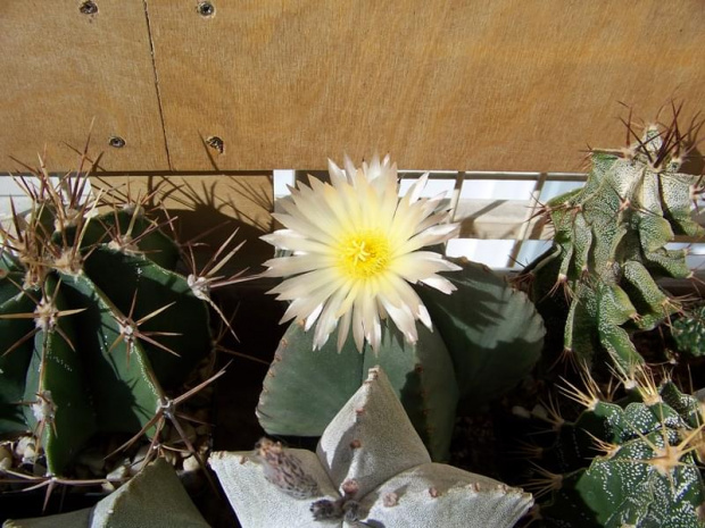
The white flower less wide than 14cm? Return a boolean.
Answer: True
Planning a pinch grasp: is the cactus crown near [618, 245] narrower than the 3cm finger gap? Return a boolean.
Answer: False
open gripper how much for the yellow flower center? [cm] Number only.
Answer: 1.9
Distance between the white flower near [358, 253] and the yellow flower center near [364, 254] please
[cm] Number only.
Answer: 0.2
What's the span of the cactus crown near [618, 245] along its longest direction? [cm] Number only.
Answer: 10.2
